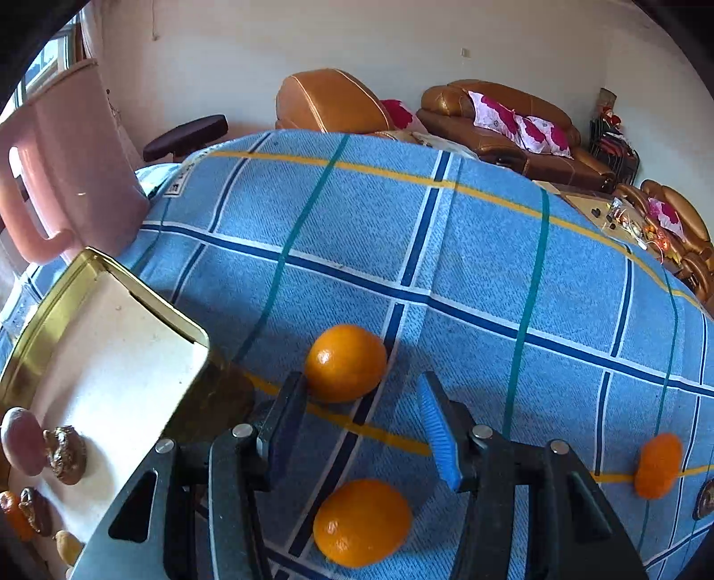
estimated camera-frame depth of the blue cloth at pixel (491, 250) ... 151 millimetres.
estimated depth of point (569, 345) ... 133 millimetres.
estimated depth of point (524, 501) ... 95 millimetres.
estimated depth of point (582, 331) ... 130 millimetres.
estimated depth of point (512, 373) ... 135 millimetres.
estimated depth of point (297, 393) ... 101 millimetres.
